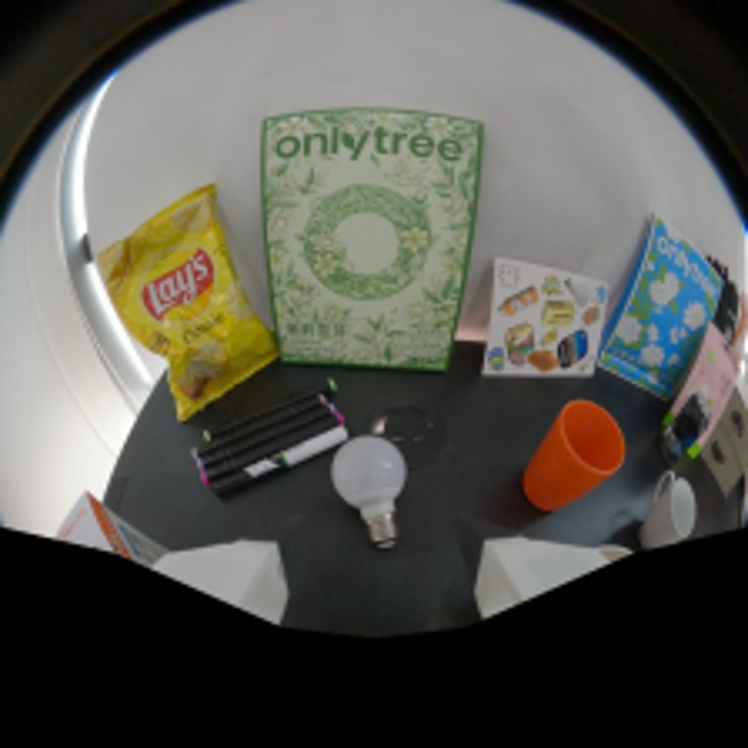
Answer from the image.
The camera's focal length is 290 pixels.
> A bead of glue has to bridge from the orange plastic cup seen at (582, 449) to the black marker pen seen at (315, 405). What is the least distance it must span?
about 7.8 in
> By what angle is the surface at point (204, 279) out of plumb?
about 34 deg
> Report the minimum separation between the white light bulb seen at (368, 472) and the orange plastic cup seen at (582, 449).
about 4.4 in
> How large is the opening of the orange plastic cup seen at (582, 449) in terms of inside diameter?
about 2.7 in
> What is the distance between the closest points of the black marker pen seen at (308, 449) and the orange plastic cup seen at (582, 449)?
about 6.6 in
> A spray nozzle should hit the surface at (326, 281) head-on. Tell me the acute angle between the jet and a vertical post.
about 83 deg
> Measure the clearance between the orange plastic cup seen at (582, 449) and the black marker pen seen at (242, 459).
about 7.0 in
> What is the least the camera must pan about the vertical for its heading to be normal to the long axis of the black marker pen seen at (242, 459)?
about 31 deg
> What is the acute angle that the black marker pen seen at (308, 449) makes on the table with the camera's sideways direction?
about 33 deg
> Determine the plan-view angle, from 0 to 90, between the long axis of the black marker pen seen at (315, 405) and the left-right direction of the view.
about 32 deg
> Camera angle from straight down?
about 46 deg
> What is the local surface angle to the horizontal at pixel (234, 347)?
about 88 deg
